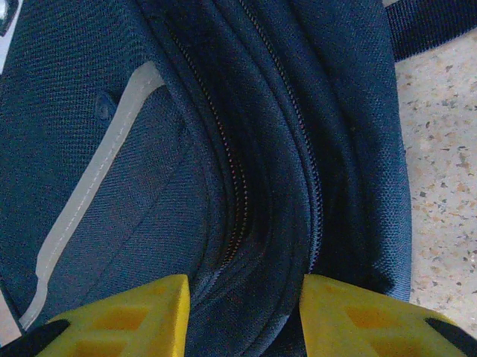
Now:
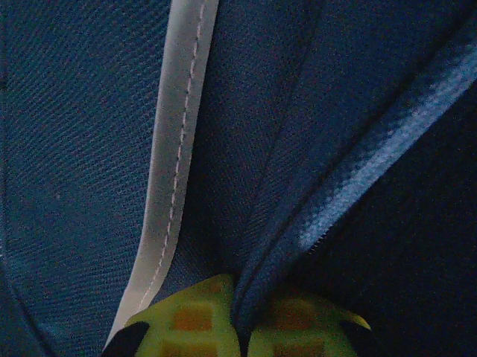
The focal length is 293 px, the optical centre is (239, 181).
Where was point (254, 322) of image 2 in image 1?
on the gripper
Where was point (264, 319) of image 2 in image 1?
on the gripper
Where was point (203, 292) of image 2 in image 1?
on the gripper
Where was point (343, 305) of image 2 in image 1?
on the gripper
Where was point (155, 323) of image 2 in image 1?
on the gripper
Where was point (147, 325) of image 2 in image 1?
on the gripper
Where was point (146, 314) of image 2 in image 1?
on the gripper
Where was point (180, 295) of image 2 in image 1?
on the gripper
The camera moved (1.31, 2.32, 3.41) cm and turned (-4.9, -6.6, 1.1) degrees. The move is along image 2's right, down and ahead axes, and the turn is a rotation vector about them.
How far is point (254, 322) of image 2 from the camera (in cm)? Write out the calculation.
Match in image 1: it moves with the camera, so can't triangulate
Estimated depth ≈ 6.2 cm
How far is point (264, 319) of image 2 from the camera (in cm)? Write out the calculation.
Match in image 1: it moves with the camera, so can't triangulate
Estimated depth ≈ 6.4 cm
